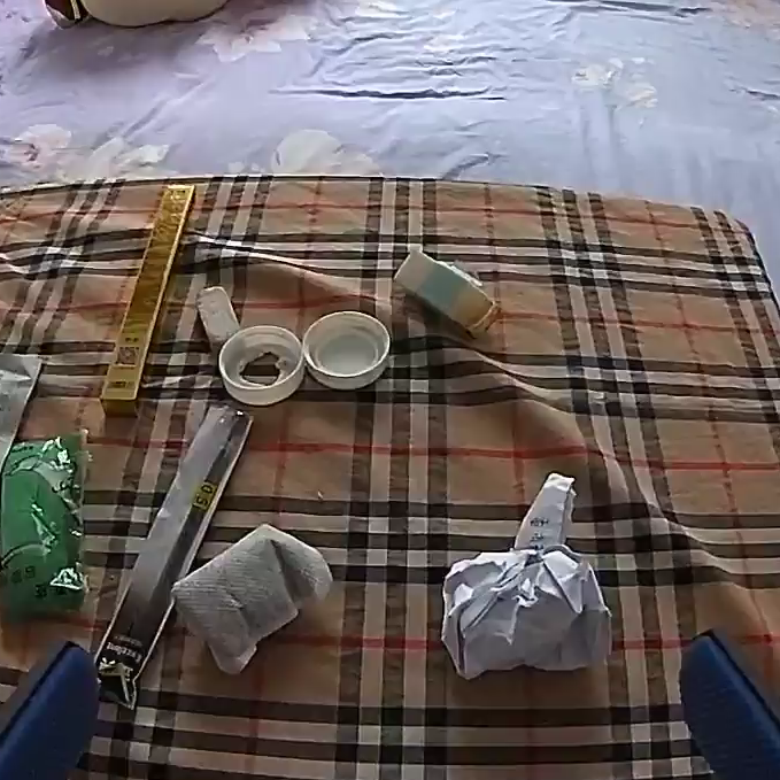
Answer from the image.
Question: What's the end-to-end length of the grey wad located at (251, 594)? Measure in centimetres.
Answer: 5.4 cm

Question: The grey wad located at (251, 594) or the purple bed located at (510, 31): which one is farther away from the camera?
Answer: the purple bed

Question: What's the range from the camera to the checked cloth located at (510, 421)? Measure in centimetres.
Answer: 31.5 cm

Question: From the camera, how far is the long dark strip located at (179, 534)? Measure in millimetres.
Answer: 285 mm

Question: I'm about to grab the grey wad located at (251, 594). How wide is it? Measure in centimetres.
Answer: 3.6 cm

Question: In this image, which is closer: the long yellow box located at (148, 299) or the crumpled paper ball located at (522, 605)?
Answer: the crumpled paper ball

